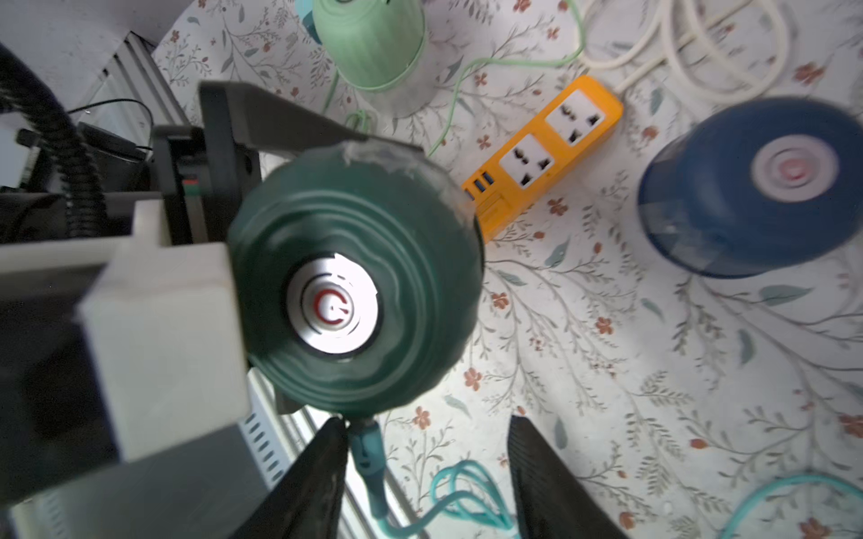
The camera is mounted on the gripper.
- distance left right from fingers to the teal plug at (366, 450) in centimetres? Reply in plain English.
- About 2.0 cm left, I think.
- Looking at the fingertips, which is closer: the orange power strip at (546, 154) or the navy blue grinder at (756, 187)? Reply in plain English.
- The navy blue grinder sits closer.
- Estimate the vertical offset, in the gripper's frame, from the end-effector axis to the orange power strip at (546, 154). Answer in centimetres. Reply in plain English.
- Move 5.2 cm up.
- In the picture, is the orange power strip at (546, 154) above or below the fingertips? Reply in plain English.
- In the picture, the orange power strip at (546, 154) is above the fingertips.
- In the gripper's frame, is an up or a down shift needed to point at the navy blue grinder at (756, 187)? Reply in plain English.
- It's up.
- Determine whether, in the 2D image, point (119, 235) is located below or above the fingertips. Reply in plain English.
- In the 2D image, point (119, 235) is above the fingertips.
